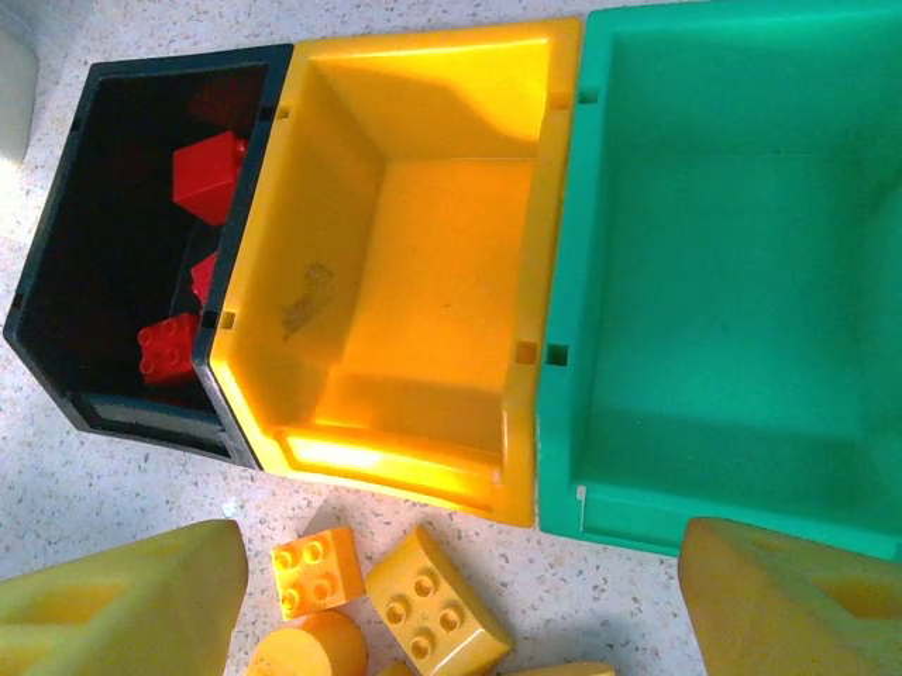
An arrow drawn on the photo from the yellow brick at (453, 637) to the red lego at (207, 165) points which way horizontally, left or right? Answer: left
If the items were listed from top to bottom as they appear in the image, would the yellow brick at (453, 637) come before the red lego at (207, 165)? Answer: no
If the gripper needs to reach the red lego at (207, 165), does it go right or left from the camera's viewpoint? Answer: left
